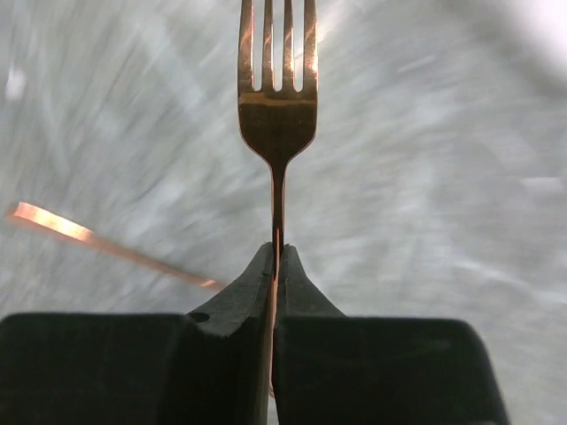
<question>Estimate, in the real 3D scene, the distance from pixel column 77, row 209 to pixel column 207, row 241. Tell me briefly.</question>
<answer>Estimated: 0.085 m.</answer>
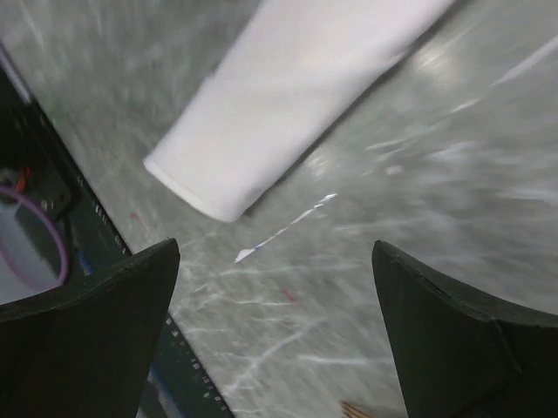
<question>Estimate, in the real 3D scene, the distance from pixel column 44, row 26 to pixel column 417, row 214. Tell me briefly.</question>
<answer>Estimated: 0.387 m.</answer>
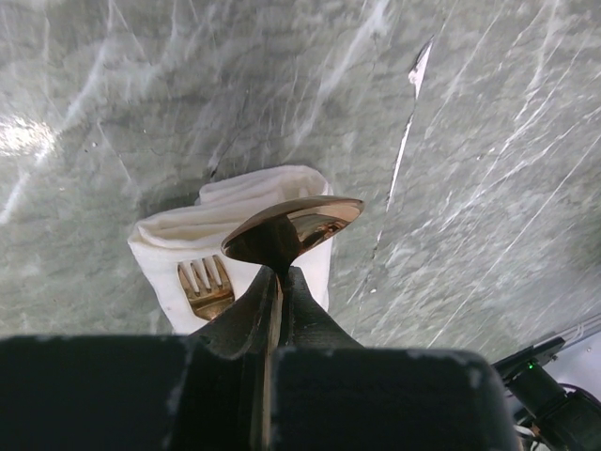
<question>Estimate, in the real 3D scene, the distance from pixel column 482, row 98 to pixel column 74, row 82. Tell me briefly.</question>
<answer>Estimated: 0.206 m.</answer>
